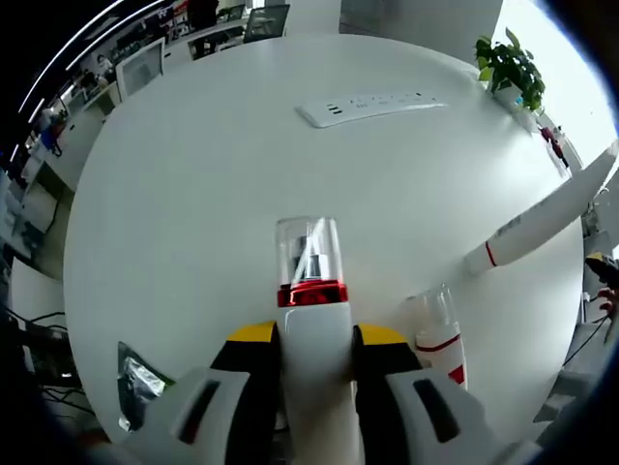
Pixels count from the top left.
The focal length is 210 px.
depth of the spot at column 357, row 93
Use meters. 0.258
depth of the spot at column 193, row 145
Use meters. 0.205
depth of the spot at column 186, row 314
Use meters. 0.129
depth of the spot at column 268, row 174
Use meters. 0.183
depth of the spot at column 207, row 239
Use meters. 0.155
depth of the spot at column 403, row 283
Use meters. 0.144
